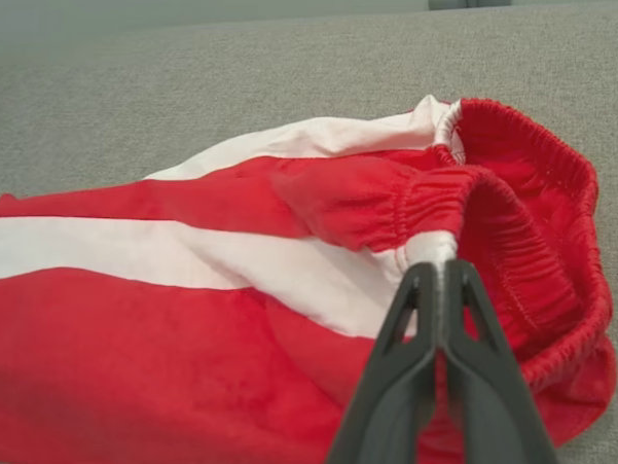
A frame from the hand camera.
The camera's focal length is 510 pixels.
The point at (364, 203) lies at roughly 13.4 centimetres from the camera.
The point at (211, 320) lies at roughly 16.4 centimetres from the camera.
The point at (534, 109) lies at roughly 23.1 centimetres from the camera.
